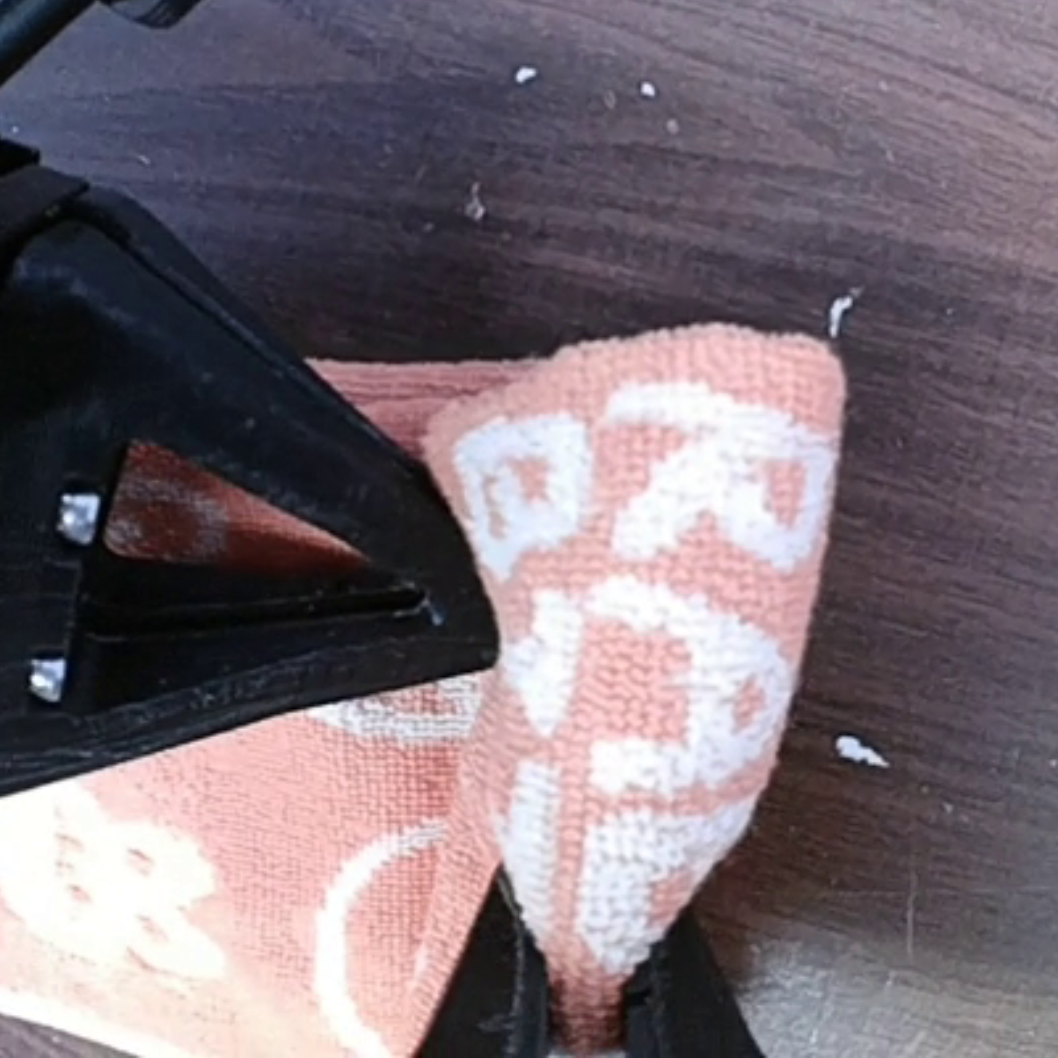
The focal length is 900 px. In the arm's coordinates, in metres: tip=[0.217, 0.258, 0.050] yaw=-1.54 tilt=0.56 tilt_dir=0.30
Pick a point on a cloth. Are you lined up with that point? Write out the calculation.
Cloth: at (262, 887)
Spot straight below the gripper: (586, 898)
Offset right in the picture ≈ -0.059 m
Offset up in the picture ≈ -0.017 m
Picture right, in the arm's axes = (cos(yaw), sin(yaw)) = (cos(-1.54), sin(-1.54)) = (0.031, -1.000)
Picture up, in the arm's axes = (-sin(yaw), cos(yaw)) = (1.000, 0.031)
Move = offset right × picture right + offset up × picture up = -0.059 × (0.031, -1.000) + (-0.017) × (1.000, 0.031) = (-0.019, 0.058) m
Goal = tip + move = (0.217, 0.258) + (-0.019, 0.058) = (0.198, 0.316) m
Length of the move = √((-0.019)² + 0.058²) = 0.061 m
Lined up (within 0.02 m)? 0.061 ≥ 0.02, so no
